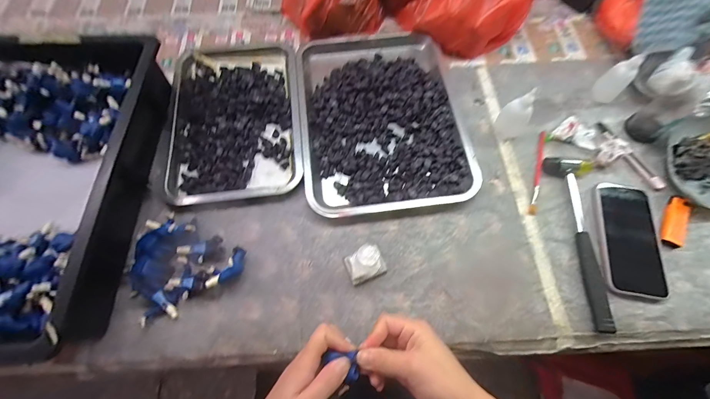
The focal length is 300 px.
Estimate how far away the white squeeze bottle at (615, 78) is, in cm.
50.2
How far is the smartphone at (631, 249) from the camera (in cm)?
42.9
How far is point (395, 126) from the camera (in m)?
0.50
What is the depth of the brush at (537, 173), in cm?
47.7
